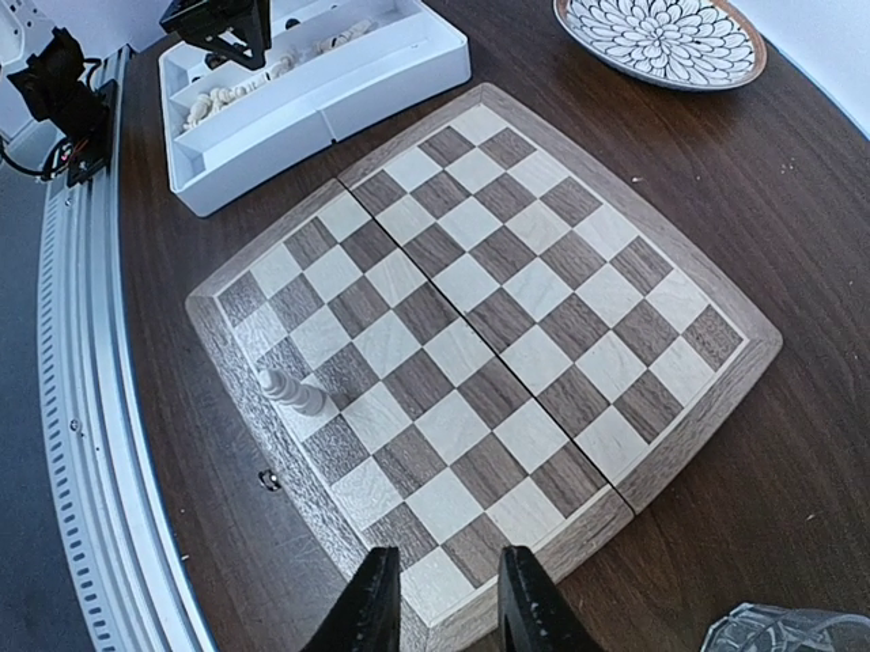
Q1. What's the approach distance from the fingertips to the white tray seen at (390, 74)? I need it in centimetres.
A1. 31.3

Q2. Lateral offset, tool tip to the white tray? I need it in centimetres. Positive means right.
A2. -4.3

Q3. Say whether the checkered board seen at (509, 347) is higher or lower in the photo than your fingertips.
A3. Higher.

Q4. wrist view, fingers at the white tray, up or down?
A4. up

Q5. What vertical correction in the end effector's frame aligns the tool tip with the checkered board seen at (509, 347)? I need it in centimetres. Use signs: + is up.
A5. -2.6

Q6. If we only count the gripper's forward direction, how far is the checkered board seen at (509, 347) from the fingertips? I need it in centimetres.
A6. 16.3

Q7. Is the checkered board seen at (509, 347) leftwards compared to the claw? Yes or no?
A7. No.

